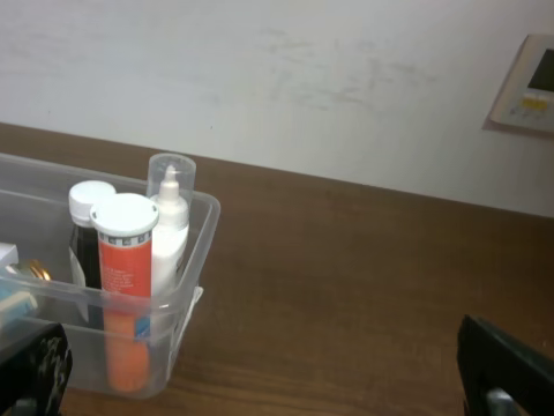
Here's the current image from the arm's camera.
the surface at (406, 269) distance to camera (meters) ... 0.449
the surface at (403, 223) range from camera (meters) ... 0.552
additional distance the surface at (412, 298) beyond the surface at (58, 187) (meters) ... 0.106
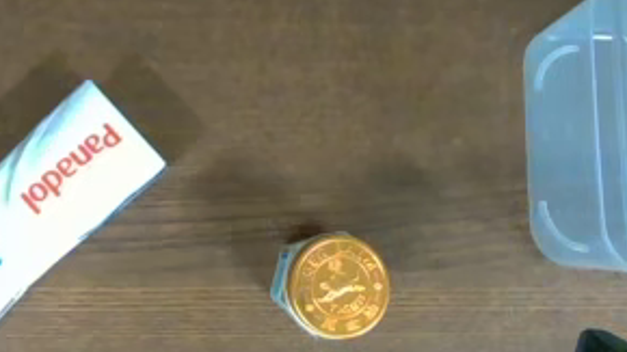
the surface at (195, 303) distance to camera (meters) ... 0.316
the surface at (522, 5) range from camera (meters) ... 0.362
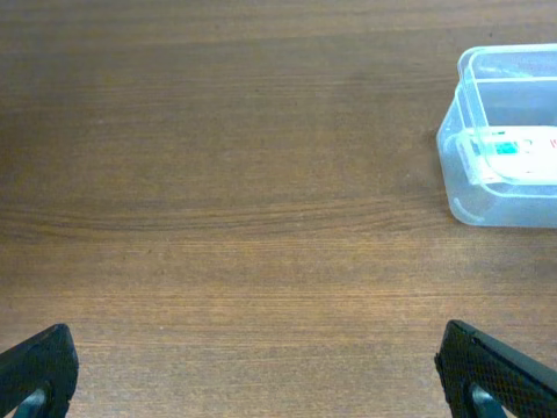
the surface at (253, 250) distance to camera (meters) ... 0.353
the surface at (465, 279) range from camera (meters) ... 0.337
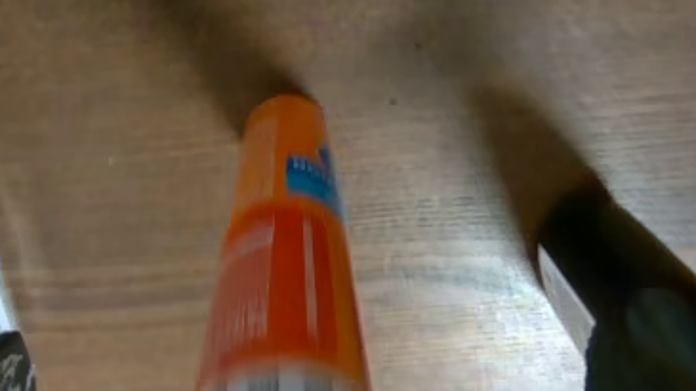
the surface at (212, 176) distance to camera (meters) ... 0.204
the surface at (327, 185) range from camera (meters) ... 0.143
